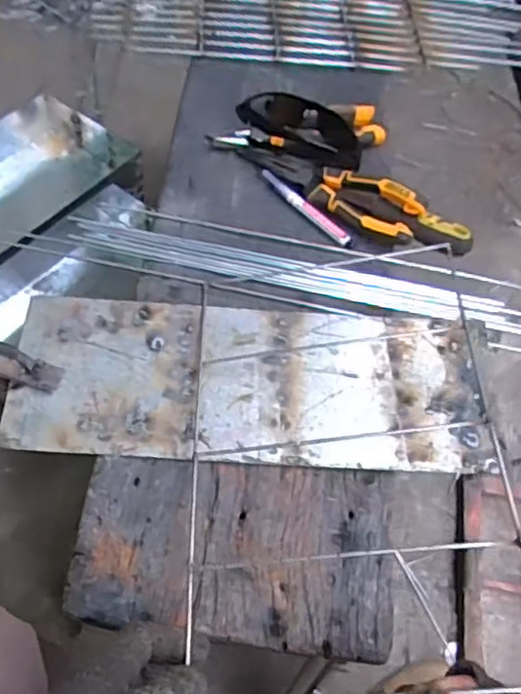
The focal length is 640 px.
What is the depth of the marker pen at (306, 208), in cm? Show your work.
Edges: (261, 171), (350, 245)
Actual size across the view ≈ 12.0 cm
Size in pixels = √((350 - 261)² + (245 - 171)²) = 116 px
Distance = focal length × actual size / size in pixels = 640 × 12.0 / 116 = 66.2 cm
